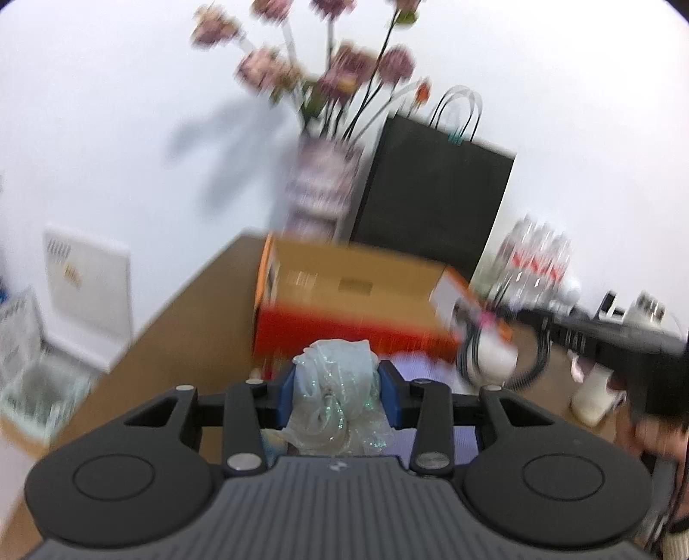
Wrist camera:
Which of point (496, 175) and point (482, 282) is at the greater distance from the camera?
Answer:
Point (482, 282)
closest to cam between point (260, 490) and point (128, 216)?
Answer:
Point (260, 490)
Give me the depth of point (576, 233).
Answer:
Approximately 67 centimetres
